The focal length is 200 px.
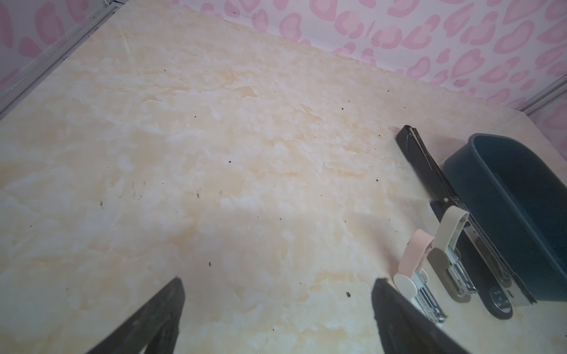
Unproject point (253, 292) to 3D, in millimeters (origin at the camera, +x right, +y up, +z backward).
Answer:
(-23, -111, -203)

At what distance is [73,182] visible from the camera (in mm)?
213

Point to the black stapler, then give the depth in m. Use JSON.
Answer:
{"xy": [430, 171], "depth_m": 0.327}

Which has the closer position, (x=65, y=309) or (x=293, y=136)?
(x=65, y=309)

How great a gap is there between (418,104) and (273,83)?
363 millimetres

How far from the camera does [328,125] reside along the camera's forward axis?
0.360 metres

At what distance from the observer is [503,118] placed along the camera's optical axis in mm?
559

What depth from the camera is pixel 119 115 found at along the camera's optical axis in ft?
0.877

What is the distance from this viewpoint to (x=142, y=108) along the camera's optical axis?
0.281 meters

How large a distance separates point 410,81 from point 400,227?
17.05 inches

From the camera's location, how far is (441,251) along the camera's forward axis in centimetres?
25.6

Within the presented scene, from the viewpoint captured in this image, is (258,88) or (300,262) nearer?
(300,262)

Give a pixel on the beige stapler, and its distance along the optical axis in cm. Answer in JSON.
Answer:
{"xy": [451, 226], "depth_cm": 24.2}

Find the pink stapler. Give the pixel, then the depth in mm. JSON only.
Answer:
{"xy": [414, 257], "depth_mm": 214}

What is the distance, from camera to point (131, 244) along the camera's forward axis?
0.198m

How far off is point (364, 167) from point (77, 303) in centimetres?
37.3

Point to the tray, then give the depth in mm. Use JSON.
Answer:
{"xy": [491, 189], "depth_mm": 288}

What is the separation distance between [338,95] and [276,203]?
11.05 inches

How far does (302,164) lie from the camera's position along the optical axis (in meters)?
0.301

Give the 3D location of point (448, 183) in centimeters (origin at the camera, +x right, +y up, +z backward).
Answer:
(27.7, -1.0, -31.8)
